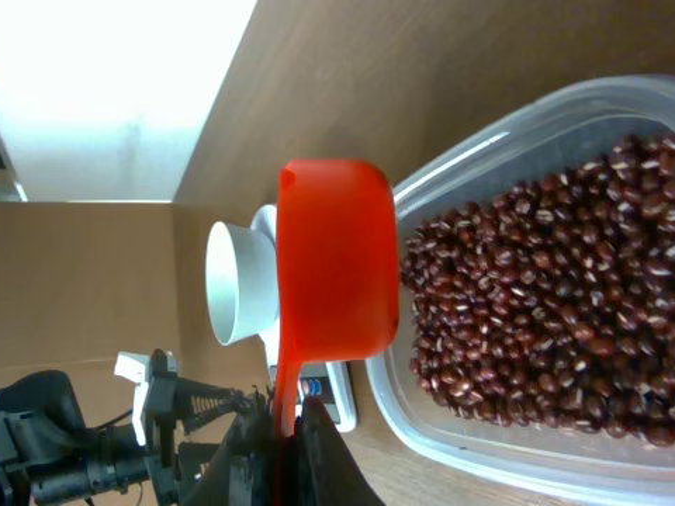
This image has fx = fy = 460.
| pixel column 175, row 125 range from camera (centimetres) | 85 |
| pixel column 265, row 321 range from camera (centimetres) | 42 |
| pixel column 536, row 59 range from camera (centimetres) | 23 |
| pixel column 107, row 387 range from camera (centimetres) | 106 |
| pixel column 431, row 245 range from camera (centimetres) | 22 |
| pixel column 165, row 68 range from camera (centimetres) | 69 |
